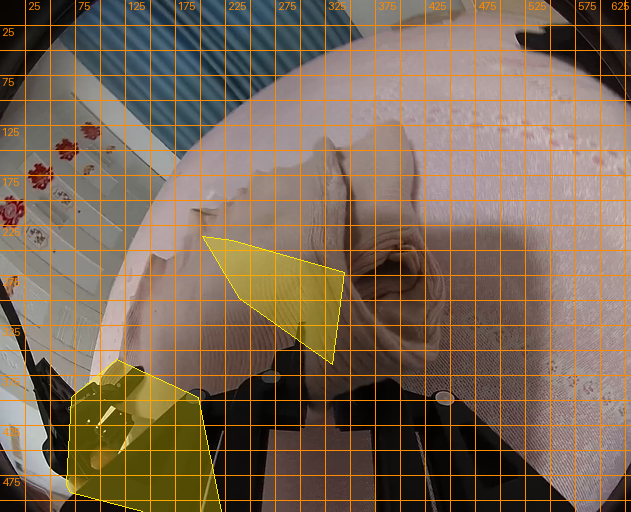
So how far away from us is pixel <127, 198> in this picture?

157cm.

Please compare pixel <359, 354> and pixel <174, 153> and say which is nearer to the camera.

Pixel <359, 354>.

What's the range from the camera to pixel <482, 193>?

14cm.

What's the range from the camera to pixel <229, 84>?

144cm.

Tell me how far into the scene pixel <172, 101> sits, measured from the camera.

142cm.

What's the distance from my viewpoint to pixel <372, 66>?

41cm.

